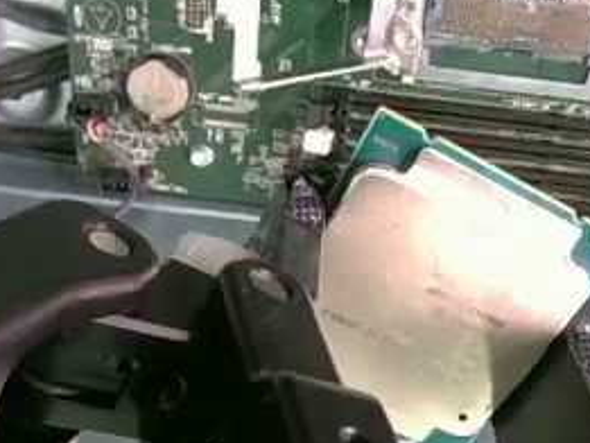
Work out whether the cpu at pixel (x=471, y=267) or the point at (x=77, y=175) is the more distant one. point at (x=77, y=175)
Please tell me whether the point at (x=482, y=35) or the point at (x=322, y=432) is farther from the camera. point at (x=482, y=35)
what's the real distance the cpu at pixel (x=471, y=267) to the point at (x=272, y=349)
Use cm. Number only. 5.1
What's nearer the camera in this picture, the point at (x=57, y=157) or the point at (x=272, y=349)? point at (x=272, y=349)
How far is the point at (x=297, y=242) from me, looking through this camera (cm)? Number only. 13.6
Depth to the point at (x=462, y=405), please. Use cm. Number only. 15.7
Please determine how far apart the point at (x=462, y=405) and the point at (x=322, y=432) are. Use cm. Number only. 7.7
